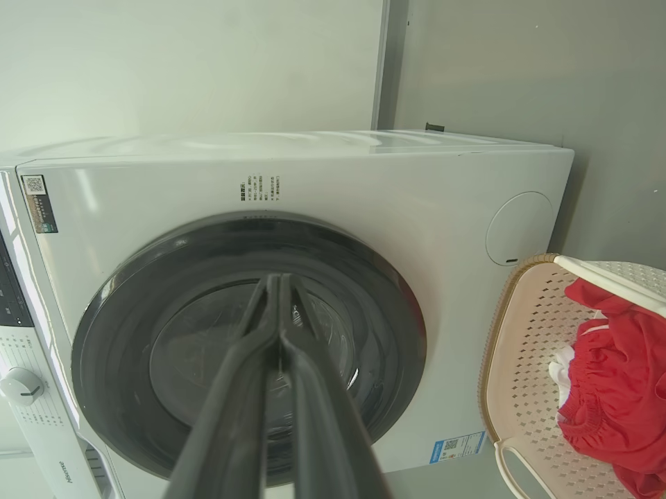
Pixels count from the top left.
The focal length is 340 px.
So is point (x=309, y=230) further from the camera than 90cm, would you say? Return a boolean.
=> false
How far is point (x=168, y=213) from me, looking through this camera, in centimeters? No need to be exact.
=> 39cm
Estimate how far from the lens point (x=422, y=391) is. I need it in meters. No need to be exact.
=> 0.59m
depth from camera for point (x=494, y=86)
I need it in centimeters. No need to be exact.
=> 69cm
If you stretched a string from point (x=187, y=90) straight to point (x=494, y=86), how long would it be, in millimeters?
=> 729mm
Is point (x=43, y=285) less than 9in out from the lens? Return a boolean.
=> false
